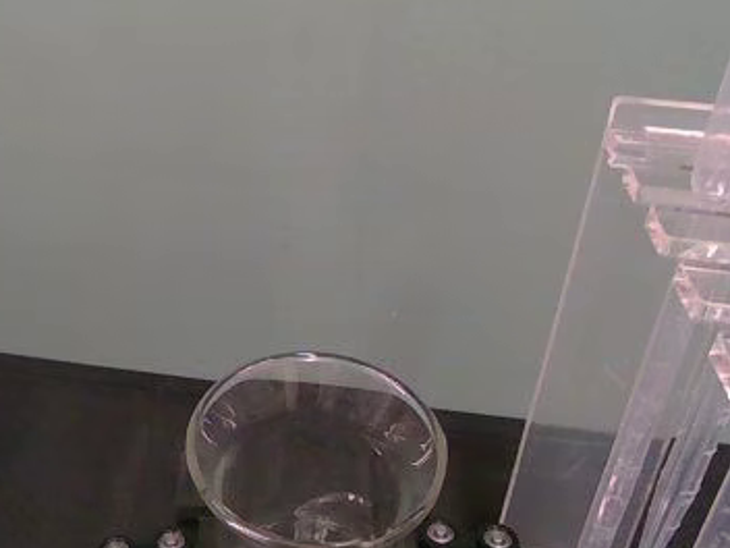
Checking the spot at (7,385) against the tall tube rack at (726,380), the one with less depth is the tall tube rack at (726,380).
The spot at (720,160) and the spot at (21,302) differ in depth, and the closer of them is the spot at (720,160).
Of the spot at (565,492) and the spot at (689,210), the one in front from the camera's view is the spot at (689,210).
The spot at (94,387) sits 36.8 centimeters from the camera.
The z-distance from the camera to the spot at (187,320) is 72.1 centimeters.
